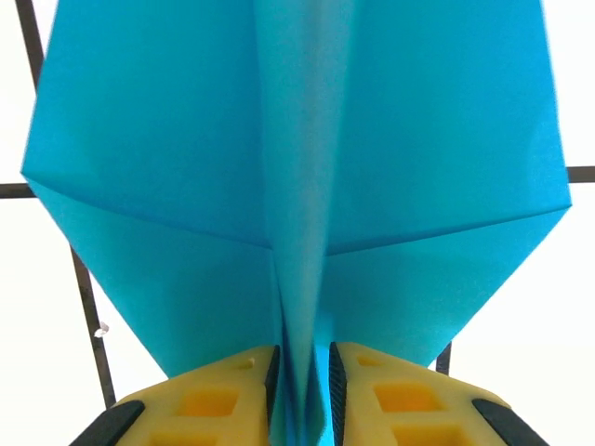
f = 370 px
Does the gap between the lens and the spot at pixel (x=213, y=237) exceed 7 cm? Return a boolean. True
